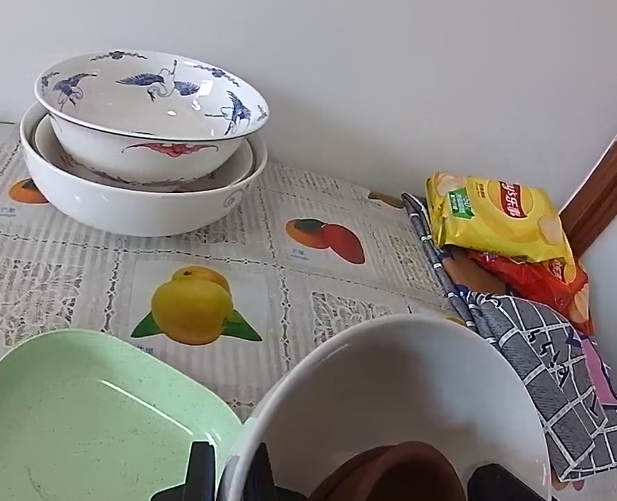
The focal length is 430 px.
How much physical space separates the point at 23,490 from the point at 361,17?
489 millimetres

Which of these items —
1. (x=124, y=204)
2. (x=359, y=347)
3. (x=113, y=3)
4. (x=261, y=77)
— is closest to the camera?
(x=359, y=347)

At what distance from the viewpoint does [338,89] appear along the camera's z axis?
0.457 m

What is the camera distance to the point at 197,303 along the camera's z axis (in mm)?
281

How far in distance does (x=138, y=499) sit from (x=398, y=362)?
143 millimetres

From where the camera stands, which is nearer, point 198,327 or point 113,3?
point 198,327

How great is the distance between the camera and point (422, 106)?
494 mm

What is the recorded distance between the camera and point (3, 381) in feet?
0.533

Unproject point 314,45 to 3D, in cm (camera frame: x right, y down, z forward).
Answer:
(1.6, -21.9, 41.7)

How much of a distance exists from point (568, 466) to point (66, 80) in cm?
51.9

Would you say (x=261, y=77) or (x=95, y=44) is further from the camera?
(x=261, y=77)

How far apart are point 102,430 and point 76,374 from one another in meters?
0.034

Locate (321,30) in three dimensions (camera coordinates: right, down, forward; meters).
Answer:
(0.024, -0.233, 0.408)

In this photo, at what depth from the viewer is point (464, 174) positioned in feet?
1.886

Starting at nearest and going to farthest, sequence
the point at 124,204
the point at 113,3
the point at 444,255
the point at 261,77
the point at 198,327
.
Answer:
1. the point at 124,204
2. the point at 198,327
3. the point at 113,3
4. the point at 261,77
5. the point at 444,255

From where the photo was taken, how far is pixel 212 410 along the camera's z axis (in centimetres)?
19.7

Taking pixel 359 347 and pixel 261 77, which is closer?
pixel 359 347

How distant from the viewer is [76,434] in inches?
6.97

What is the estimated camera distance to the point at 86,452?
173mm

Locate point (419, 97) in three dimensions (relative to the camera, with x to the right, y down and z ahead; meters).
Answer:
(0.139, -0.190, 0.485)

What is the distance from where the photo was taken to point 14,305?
0.734 ft

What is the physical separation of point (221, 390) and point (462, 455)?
0.157 metres

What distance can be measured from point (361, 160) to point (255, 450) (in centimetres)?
47.2
